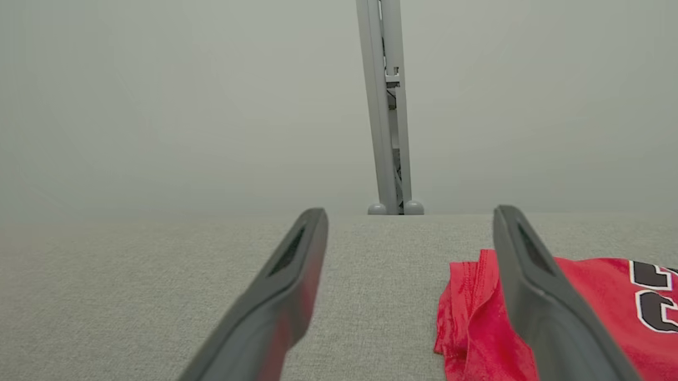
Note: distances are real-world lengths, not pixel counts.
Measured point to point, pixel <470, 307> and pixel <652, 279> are 0.140 m apart.
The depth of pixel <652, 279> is 0.275 m.
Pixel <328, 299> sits 0.364 m from the camera.
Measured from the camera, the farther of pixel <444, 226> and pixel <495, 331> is pixel <444, 226>.
